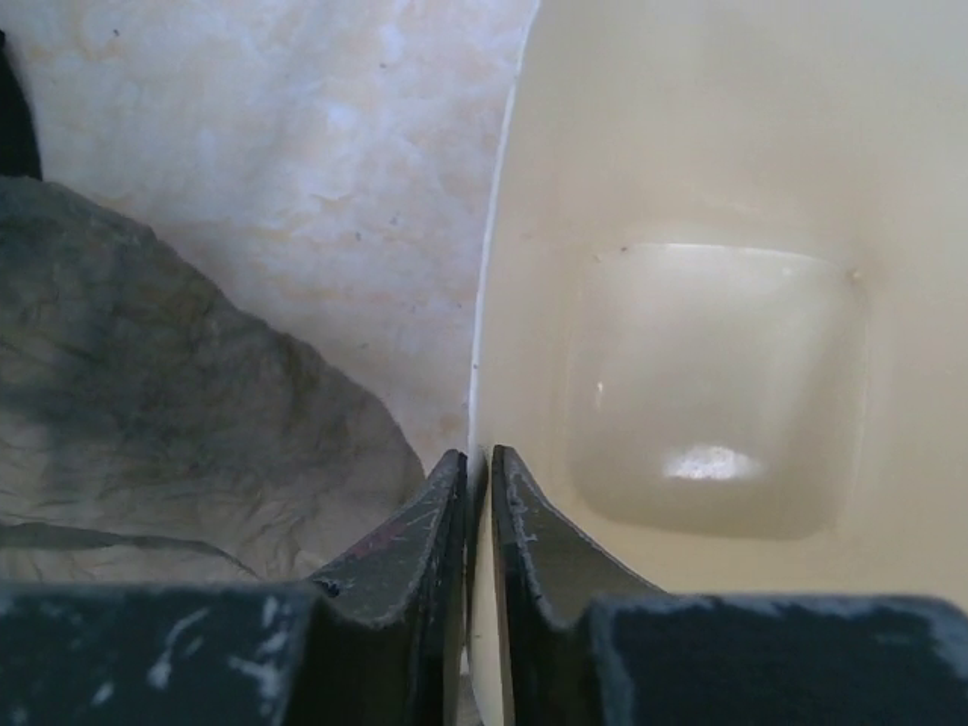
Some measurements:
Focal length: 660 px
Q1. On which side, left or right, of the fingers is the bin located at 764,303? Use a full sentence.
A1. For alignment with the bin located at 764,303, the direction of travel is right.

Q2. How far should I advance the hand so its fingertips are level with the bin located at 764,303? Use a full sentence.
A2. Along the gripper's pointing direction, the bin located at 764,303 lies ahead of the fingertips by 184 mm.

